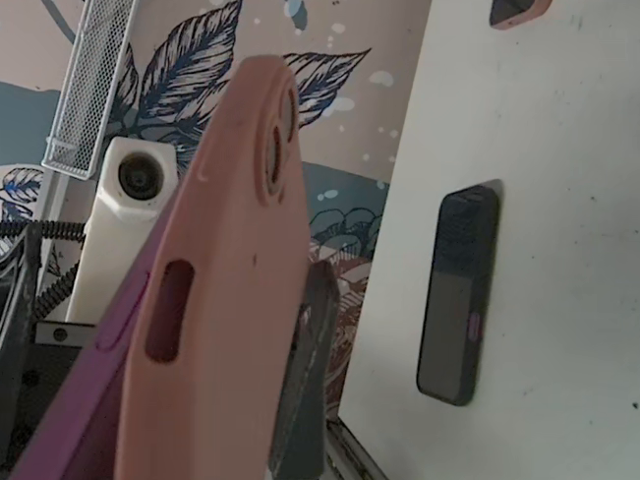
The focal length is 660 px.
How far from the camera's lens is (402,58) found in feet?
2.70

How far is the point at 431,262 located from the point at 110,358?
49.8 centimetres

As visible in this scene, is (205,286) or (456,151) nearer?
(205,286)

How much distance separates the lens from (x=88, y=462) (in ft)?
0.30

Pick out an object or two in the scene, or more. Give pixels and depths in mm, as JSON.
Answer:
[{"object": "pink phone case", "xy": [195, 341], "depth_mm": 103}]

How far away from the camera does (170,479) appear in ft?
0.28

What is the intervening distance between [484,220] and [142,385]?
1.502 ft

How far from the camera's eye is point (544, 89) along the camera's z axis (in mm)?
504

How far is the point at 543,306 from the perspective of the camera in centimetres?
46.0

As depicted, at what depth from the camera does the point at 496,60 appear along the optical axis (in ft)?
1.90

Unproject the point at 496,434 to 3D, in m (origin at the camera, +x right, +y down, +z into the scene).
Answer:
(0.103, 0.111, 0.479)

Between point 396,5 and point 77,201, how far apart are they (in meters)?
0.44

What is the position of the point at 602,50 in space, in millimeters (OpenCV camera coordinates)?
(167, -113, 454)

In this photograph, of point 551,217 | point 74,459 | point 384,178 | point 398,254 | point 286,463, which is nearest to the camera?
point 74,459

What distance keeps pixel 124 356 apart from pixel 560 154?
0.42 metres

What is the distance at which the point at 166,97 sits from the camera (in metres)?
0.76

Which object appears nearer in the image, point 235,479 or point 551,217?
point 235,479

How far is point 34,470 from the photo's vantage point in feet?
0.30
